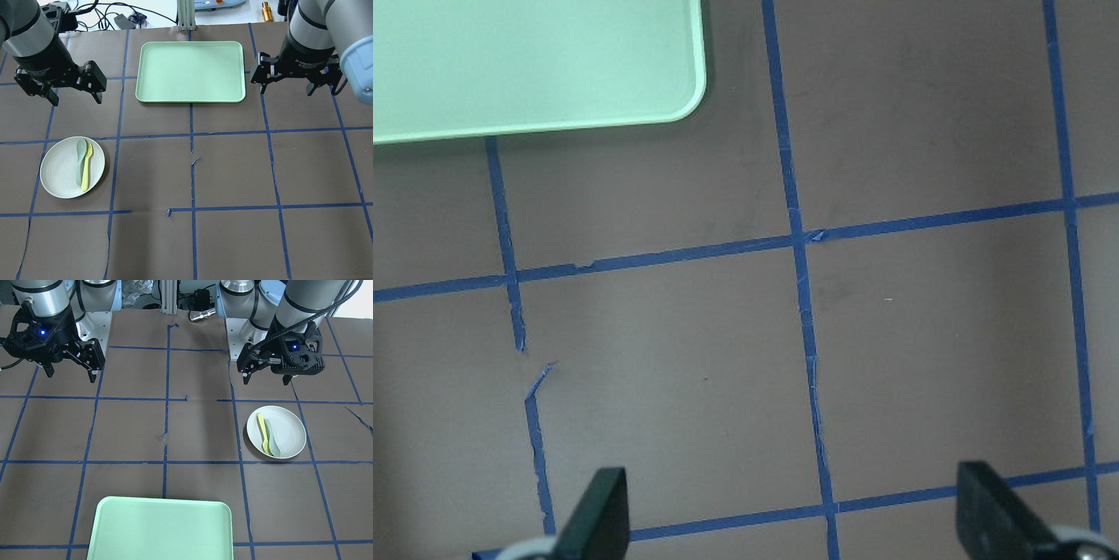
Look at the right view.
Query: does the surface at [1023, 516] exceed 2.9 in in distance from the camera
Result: Yes.
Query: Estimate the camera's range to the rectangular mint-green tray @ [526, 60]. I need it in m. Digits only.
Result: 0.442
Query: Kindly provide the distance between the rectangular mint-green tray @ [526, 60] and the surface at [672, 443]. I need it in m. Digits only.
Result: 0.343
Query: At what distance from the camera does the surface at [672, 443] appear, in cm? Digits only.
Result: 47.1
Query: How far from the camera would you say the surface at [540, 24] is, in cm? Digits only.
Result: 44.0
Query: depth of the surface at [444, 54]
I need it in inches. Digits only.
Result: 17.3
